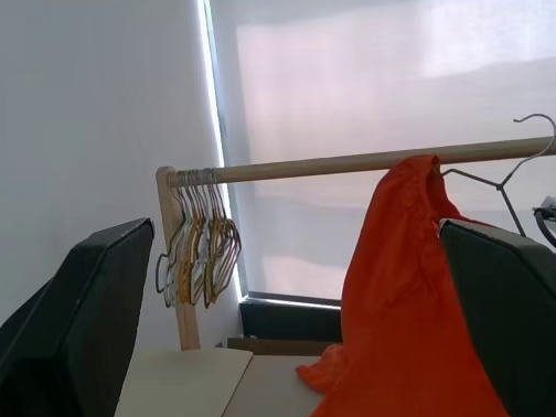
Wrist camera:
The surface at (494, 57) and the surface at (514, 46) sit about 4.9 cm from each other.
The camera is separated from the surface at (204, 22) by 136.4 cm.
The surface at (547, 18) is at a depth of 108.4 cm.
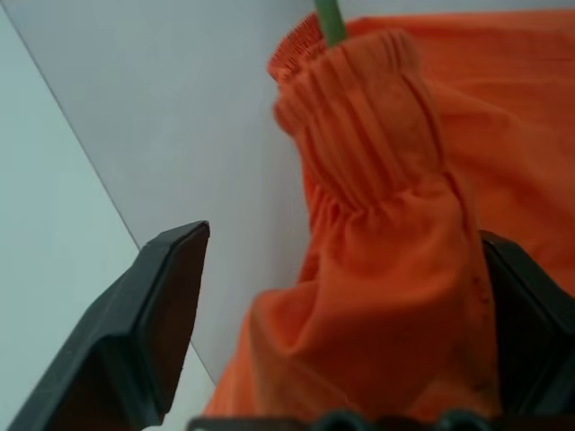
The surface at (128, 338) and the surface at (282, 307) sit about 3.2 cm from each other.
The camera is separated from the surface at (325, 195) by 8.0 cm.
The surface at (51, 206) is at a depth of 36.3 cm.
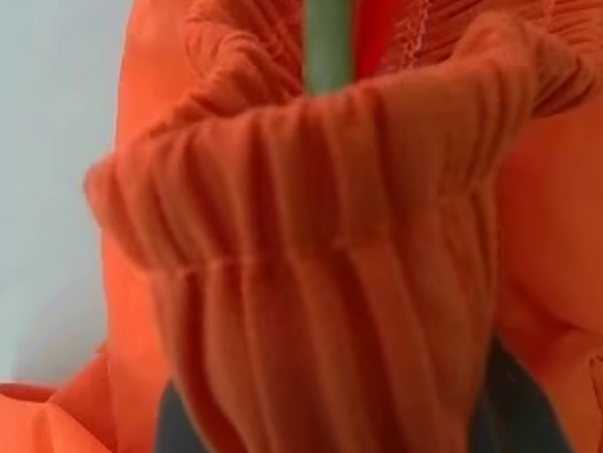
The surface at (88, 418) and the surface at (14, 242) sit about 8.4 cm from each other.
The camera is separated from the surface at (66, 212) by 22.3 cm.
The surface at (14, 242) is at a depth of 22.7 cm.
